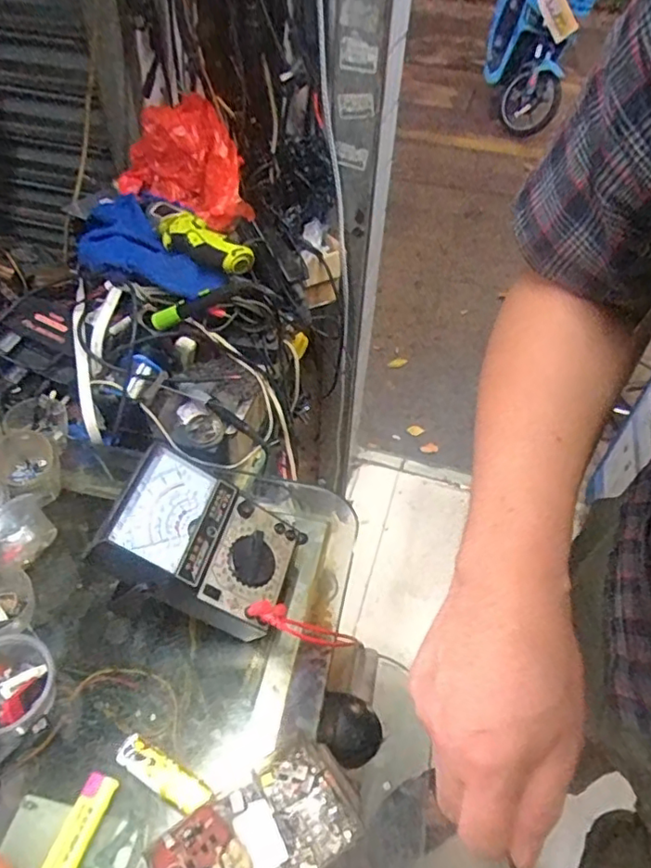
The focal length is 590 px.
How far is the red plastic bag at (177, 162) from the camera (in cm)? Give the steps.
Opposite edges: (128, 166), (255, 215)
Physical size ≈ 20.6 cm
Size in the image = √((255 - 128)² + (215 - 166)²) = 136 px
Depth = focal length × physical size / size in the image = 590 × 20.6 / 136 = 89.4 cm
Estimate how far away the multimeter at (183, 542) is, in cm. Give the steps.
Opposite edges: (117, 500), (281, 594)
Physical size ≈ 16.6 cm
Size in the image = √((281 - 117)² + (594 - 500)²) = 189 px
Depth = focal length × physical size / size in the image = 590 × 16.6 / 189 = 51.8 cm
